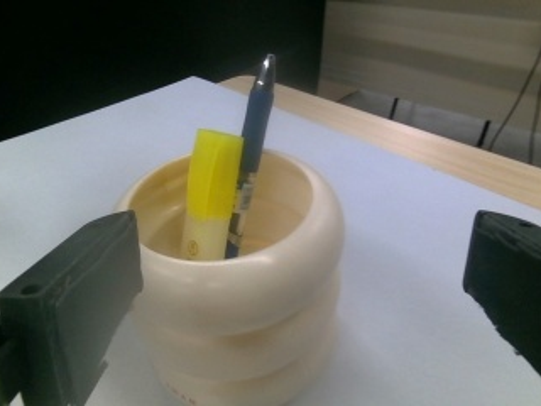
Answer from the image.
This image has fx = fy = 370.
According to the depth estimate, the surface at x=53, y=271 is 64 millimeters from the camera.
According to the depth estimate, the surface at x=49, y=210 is 317 millimeters from the camera.
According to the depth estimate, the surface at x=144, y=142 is 407 millimeters from the camera.
